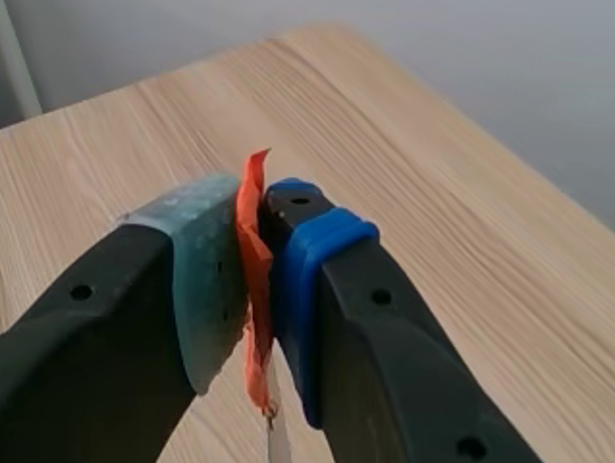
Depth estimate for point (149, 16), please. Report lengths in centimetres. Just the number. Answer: 111.8
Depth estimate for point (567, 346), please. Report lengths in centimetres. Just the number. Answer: 47.6
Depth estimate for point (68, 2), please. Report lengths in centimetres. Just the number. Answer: 114.5
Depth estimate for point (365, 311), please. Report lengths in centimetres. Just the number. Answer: 8.7
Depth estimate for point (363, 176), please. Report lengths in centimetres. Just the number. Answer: 60.6
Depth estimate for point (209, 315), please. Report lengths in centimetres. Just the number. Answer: 11.5
